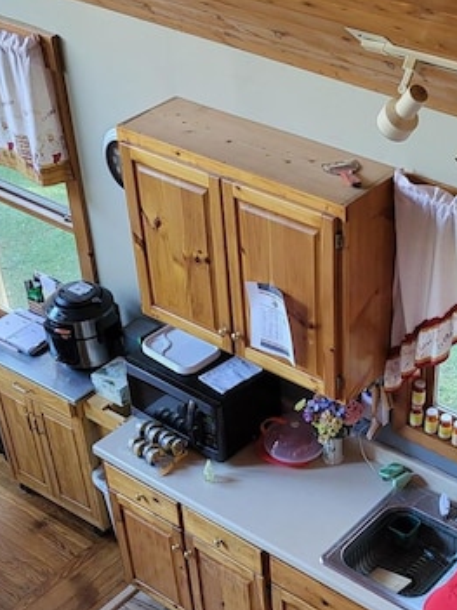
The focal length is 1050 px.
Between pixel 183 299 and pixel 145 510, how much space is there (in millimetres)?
879

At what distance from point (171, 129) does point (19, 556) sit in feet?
7.26

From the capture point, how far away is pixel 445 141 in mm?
3195

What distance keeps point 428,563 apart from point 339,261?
1157 millimetres

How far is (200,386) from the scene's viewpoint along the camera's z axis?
3.86m

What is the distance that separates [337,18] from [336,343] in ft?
3.20

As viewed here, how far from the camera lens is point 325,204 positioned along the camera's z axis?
312cm

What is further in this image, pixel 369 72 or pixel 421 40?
pixel 369 72

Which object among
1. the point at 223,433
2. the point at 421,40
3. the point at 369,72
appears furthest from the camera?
the point at 223,433

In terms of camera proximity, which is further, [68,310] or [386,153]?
[68,310]

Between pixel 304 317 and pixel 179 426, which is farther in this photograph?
pixel 179 426

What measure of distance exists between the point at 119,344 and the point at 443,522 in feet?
5.49

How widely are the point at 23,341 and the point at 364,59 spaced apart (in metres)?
2.30

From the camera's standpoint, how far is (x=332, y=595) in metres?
3.41

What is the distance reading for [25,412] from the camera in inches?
186

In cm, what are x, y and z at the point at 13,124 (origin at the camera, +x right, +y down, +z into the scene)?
(-88, -72, 458)

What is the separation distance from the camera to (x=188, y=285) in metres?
3.66

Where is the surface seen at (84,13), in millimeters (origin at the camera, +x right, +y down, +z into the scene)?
(-517, -1043, 4103)

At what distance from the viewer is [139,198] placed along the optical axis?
362 cm

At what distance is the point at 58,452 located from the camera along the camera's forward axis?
469cm

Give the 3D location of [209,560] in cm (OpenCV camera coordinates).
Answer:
(-8, 95, 386)

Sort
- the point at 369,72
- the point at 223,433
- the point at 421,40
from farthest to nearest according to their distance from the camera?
the point at 223,433 → the point at 369,72 → the point at 421,40

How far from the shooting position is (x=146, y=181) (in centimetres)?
356
